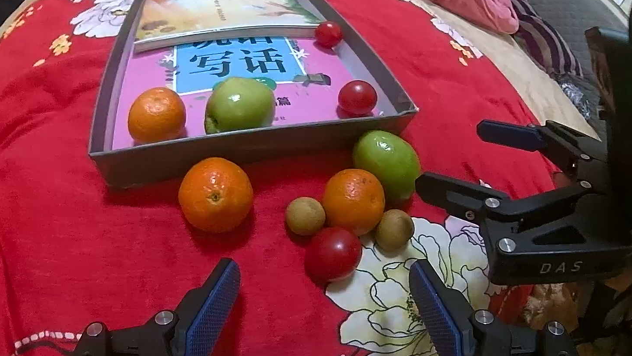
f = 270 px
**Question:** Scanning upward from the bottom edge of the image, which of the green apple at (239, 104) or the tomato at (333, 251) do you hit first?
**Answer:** the tomato

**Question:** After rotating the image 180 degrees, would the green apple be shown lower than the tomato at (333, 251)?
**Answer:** yes

